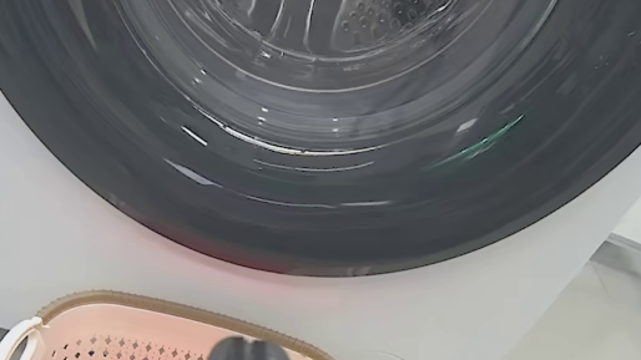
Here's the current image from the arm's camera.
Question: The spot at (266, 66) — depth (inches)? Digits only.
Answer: 18.7

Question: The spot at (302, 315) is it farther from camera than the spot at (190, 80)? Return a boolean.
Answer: True

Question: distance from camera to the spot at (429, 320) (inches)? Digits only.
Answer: 21.8

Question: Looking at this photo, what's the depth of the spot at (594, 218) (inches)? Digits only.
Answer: 19.7

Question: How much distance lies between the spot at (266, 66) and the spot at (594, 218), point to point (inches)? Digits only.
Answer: 11.1

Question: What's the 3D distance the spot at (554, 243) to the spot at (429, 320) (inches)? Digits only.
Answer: 4.9

